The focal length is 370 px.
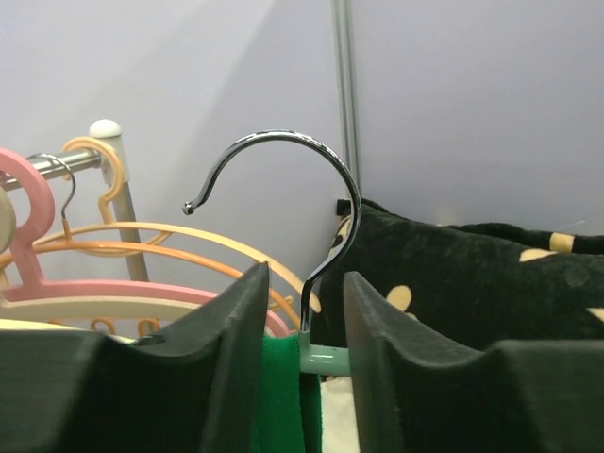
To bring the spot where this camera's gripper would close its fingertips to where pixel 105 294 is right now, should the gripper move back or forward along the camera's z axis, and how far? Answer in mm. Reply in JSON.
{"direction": "forward", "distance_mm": 155}

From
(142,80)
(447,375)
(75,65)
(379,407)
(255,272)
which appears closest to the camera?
(447,375)

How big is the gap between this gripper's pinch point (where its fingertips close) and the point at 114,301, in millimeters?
206

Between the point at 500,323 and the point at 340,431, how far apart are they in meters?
0.332

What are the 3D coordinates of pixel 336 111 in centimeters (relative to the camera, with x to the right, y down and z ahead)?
(6.5, -26.9, 83.8)

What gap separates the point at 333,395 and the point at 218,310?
0.681 meters

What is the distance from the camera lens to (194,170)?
24.83 inches

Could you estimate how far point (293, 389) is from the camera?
0.420 feet

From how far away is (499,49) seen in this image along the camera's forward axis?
61.9 centimetres

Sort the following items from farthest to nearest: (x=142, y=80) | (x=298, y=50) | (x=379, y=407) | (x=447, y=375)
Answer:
(x=298, y=50), (x=142, y=80), (x=379, y=407), (x=447, y=375)

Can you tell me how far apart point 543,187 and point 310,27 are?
54.0cm

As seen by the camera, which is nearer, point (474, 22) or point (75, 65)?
point (75, 65)

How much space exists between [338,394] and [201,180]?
47.2 centimetres

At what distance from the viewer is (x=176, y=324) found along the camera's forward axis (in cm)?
8.5

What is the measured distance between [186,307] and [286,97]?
0.553 metres

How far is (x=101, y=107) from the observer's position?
516 mm

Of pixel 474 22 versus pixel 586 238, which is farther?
pixel 474 22

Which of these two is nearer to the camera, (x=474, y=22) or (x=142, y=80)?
(x=142, y=80)

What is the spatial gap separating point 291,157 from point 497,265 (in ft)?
1.450

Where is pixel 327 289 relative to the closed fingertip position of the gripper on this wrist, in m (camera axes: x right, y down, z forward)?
(0.042, 0.102, 0.603)

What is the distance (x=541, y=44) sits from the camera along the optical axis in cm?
57.9

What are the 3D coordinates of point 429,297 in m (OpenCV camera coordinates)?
(0.192, 0.106, 0.577)

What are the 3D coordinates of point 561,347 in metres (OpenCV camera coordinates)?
(0.024, 0.011, 0.034)

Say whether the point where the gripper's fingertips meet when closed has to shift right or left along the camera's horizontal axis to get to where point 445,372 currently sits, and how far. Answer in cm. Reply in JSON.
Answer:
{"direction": "right", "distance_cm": 1.7}

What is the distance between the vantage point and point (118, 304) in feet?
0.936

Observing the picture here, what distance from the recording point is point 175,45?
1.872ft

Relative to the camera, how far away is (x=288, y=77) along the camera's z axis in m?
0.731
